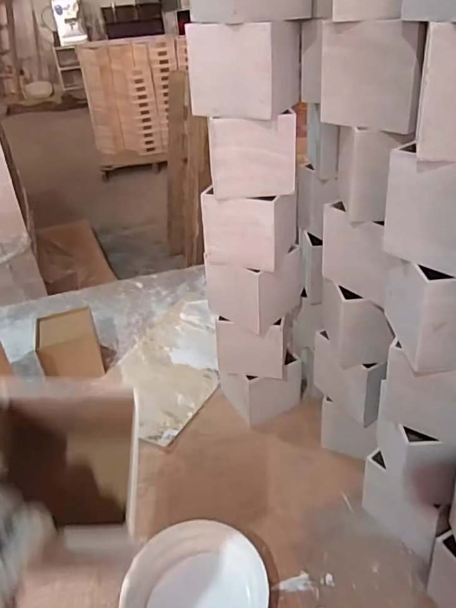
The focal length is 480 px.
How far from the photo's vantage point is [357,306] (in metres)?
0.623

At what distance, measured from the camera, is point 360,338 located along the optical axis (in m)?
0.637

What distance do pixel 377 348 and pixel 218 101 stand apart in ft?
1.235

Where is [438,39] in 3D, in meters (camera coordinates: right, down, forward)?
(0.165, -0.207, 0.360)

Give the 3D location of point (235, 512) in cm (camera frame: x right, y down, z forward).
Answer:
(1.2, 30.0, 71.9)

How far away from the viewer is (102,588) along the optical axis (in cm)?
66.4

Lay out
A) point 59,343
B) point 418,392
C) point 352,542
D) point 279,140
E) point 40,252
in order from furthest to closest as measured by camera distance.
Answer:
point 40,252 → point 59,343 → point 352,542 → point 279,140 → point 418,392

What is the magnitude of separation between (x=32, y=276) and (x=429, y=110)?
6.273 ft

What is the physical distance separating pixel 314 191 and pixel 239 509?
0.490 meters

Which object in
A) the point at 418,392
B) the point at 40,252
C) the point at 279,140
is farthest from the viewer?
the point at 40,252

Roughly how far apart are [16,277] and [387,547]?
1814 mm

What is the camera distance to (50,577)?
67.2cm

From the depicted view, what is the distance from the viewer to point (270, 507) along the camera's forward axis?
732mm

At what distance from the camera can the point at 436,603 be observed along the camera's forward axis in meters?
0.615

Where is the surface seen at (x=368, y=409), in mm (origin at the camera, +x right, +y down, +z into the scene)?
(202, 151, 701)

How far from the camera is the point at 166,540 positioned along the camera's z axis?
663 millimetres

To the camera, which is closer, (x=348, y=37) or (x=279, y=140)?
(x=348, y=37)

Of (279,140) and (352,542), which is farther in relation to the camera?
(352,542)

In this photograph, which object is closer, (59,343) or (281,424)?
(281,424)

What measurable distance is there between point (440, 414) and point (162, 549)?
1.289ft

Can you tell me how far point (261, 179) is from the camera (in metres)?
0.645

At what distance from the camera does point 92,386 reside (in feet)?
3.200

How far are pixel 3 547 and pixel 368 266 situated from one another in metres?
0.466
